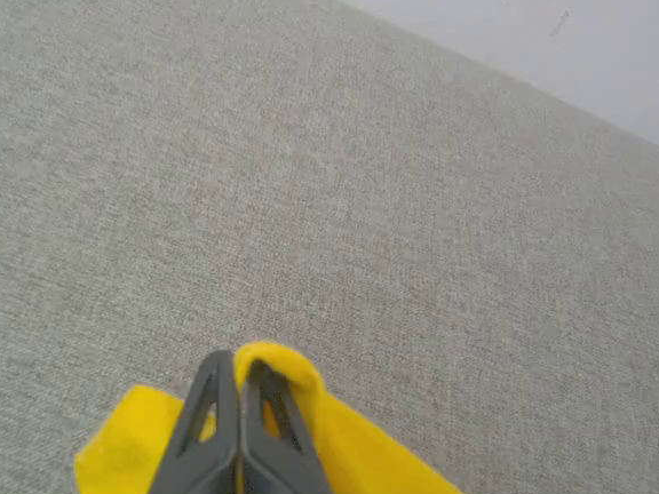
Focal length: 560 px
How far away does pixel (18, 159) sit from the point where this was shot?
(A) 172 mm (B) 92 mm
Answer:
A
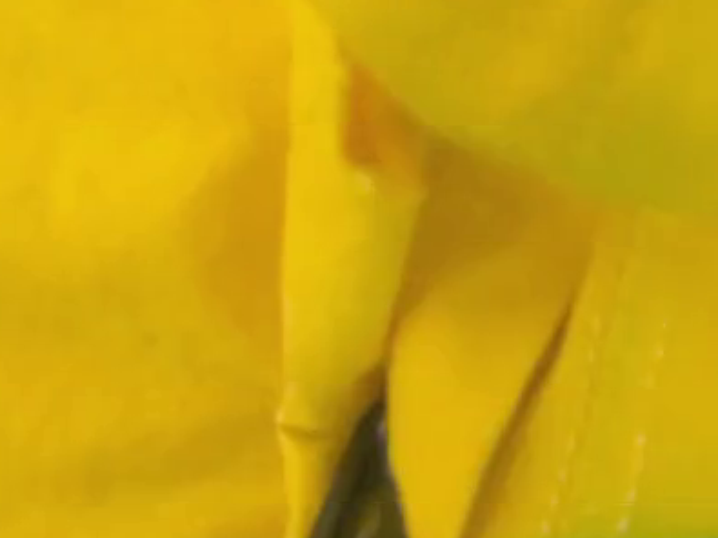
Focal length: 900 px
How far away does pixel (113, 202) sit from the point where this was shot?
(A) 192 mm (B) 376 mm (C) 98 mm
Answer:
C
